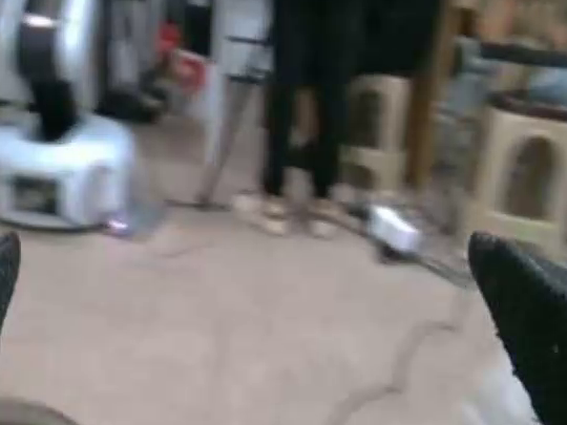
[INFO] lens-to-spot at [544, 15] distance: 1.8 m
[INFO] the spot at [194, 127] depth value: 2.9 m
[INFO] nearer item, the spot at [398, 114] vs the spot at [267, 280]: The spot at [267, 280]
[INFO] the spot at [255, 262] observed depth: 1.7 m
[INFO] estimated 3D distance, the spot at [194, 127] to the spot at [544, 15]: 1.7 m
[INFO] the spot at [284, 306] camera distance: 1.5 m
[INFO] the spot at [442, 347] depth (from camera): 1.5 m
